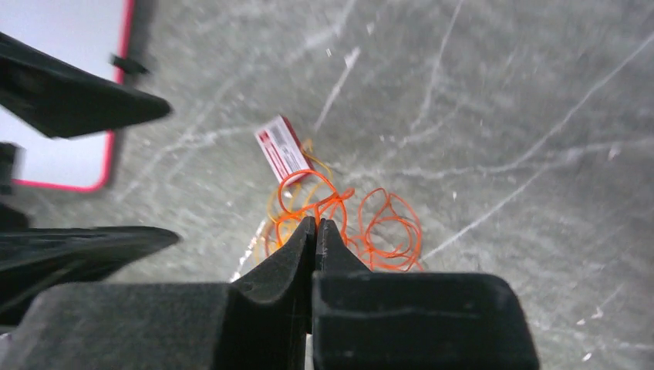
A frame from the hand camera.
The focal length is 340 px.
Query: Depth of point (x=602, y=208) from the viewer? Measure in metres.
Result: approx. 0.302 metres
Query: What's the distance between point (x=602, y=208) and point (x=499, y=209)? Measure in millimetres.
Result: approx. 87 millimetres
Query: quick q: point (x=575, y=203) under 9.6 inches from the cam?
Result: no
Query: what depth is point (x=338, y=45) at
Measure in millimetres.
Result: approx. 364 millimetres
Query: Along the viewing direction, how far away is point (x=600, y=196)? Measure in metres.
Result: approx. 0.302 metres
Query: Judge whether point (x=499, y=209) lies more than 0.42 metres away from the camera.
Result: no
